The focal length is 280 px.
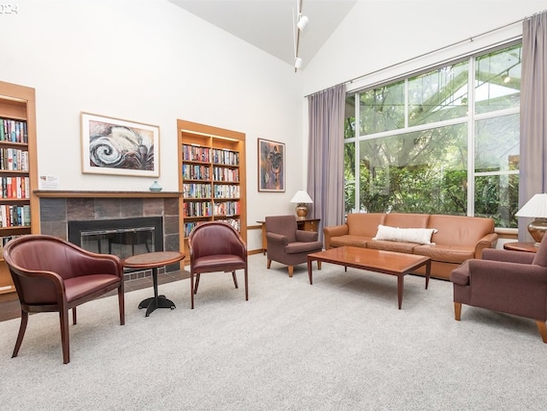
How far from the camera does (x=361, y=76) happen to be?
5.37m

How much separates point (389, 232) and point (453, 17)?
3509 millimetres

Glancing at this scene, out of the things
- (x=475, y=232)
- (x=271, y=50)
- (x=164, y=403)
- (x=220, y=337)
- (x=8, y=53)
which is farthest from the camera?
(x=271, y=50)

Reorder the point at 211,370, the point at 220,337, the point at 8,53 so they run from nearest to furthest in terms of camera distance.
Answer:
1. the point at 211,370
2. the point at 220,337
3. the point at 8,53

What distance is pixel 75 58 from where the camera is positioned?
3.62 metres

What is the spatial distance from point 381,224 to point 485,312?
2420 mm

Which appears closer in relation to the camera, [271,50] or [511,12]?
[511,12]

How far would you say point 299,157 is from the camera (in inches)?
260

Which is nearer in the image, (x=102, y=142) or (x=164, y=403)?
(x=164, y=403)

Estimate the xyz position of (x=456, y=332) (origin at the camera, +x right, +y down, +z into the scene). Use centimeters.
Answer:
(153, 106, 226)

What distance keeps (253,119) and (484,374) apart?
5.14m

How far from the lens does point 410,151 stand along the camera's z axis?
16.4ft

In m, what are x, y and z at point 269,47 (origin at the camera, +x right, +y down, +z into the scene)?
(-0.07, -3.25, 5.68)

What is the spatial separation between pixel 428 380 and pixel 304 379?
2.51 ft

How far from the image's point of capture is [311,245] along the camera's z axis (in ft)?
13.8

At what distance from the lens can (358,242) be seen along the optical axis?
15.0 feet

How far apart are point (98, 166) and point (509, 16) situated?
603cm

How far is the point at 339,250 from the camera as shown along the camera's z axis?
3.90 m

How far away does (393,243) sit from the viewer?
427 cm

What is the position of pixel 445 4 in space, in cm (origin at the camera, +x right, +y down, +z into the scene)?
(274, -319, 429)

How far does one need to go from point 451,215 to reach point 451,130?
141 centimetres

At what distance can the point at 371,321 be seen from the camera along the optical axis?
2503 millimetres

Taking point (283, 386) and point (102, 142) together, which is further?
point (102, 142)
